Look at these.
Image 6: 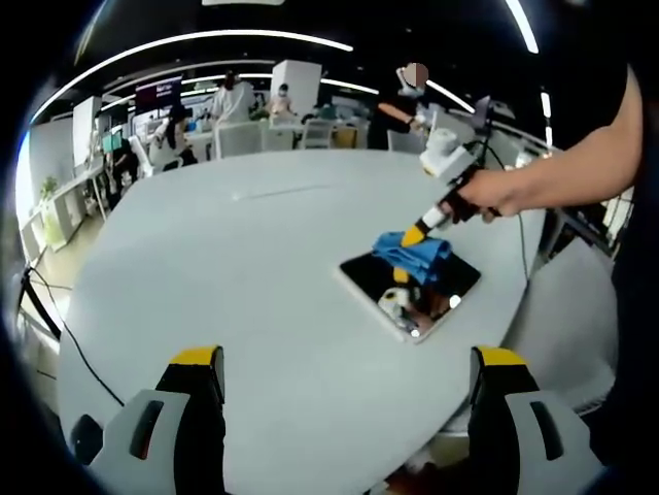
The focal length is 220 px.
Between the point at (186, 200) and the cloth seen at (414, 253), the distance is 600 millimeters.
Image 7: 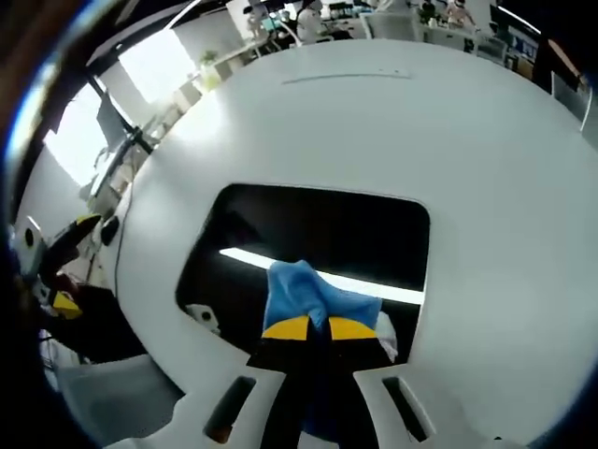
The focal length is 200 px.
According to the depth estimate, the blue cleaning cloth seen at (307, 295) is 113 millimeters from the camera.
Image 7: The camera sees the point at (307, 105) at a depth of 280 millimeters.
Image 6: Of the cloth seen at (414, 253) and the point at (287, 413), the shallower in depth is the point at (287, 413).
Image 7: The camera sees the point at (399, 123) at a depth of 206 millimeters.
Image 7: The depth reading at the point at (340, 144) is 211 millimeters.
